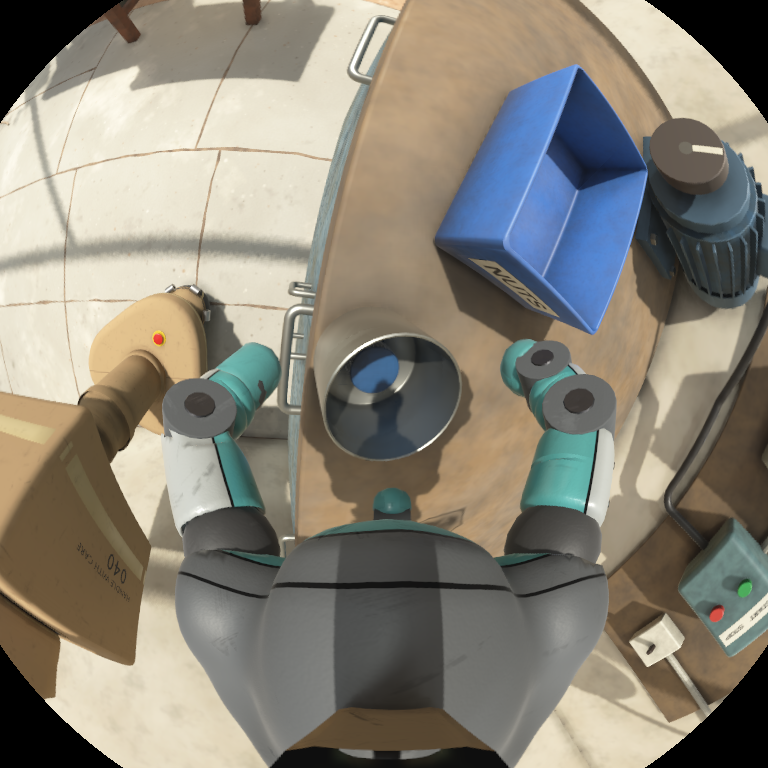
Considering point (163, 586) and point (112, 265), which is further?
point (112, 265)

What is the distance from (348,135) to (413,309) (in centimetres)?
44.7

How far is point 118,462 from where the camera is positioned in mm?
720

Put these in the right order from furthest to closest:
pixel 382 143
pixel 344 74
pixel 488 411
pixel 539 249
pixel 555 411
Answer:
pixel 344 74 > pixel 488 411 > pixel 539 249 > pixel 382 143 > pixel 555 411

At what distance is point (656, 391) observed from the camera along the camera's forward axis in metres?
0.340

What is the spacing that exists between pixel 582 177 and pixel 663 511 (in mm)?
544

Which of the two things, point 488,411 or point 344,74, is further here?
point 344,74

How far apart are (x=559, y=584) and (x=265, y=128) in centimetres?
116.6

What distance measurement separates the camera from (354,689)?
0.016 metres

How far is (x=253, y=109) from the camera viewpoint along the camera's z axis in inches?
21.89

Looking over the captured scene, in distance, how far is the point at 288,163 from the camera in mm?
707

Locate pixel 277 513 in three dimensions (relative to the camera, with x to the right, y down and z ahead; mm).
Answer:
(-358, 435, 825)

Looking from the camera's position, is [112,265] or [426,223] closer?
[426,223]

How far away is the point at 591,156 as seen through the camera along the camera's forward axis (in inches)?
5.19

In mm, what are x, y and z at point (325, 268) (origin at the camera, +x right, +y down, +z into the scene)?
(-35, -69, 154)

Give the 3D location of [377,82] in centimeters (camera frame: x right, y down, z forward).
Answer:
(-0.4, -18.6, 10.0)

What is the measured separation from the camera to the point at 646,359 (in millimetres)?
332

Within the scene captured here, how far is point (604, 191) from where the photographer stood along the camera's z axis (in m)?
0.138

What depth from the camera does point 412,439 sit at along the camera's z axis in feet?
0.527

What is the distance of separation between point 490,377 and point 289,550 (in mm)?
796

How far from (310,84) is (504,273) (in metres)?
1.142

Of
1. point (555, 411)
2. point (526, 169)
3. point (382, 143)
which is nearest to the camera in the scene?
point (555, 411)

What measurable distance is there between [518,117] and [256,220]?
3.062ft
